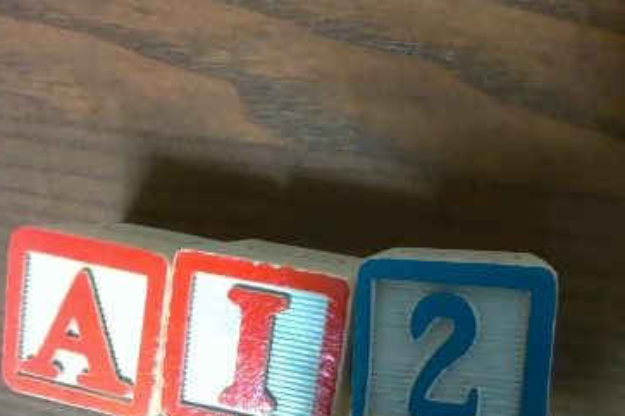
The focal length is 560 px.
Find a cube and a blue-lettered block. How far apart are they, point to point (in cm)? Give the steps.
Cube: pixel (262, 293), depth: about 8.6 cm
Blue-lettered block: pixel (453, 337), depth: about 8.2 cm
Difference across the image: about 3.0 cm
Depth difference = 8.6 - 8.2 = 0.4 cm
Total distance = sqrt(difference across the image^2 + depth difference^2) = sqrt(3.0^2 + 0.4^2) = 3.0 cm
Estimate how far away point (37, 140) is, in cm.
12.0
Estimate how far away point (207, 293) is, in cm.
8.7
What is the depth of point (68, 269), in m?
0.09
